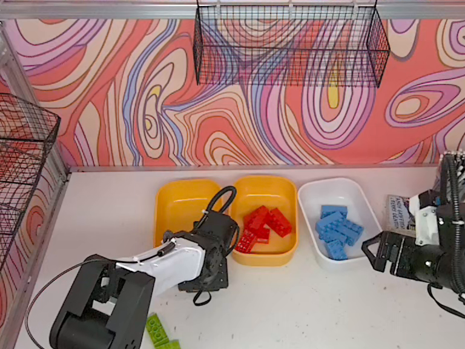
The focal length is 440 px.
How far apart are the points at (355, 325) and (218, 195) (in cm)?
40.0
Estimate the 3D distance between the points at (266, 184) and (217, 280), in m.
0.32
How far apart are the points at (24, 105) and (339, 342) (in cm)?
78.7
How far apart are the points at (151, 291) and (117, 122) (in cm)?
75.3
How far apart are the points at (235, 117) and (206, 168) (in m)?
0.19
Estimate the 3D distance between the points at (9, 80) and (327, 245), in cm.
83.2
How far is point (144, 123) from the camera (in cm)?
118.0
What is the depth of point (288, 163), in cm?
129.5
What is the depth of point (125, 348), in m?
0.53
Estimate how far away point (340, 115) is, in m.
1.17
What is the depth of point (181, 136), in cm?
121.3
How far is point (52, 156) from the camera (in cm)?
121.2
